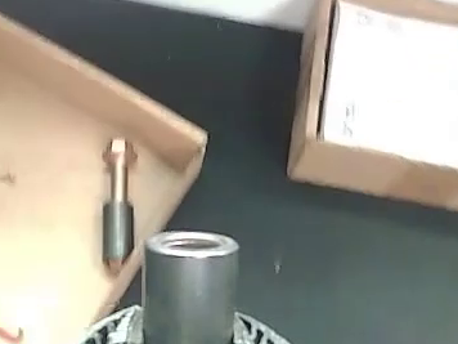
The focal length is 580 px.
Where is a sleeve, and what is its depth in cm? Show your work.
Pixel: (191, 276)
Endpoints: (145, 327), (232, 330)
Size in pixels = sqrt((232 - 145)**2 + (330 - 327)**2) = 87 px
True size ~ 1.7 cm
Distance from the camera = focal length * true size / size in pixels = 580 * 1.7 / 87 = 11.3 cm
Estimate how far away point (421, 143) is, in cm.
35.2
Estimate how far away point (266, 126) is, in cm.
39.1
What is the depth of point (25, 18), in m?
0.40
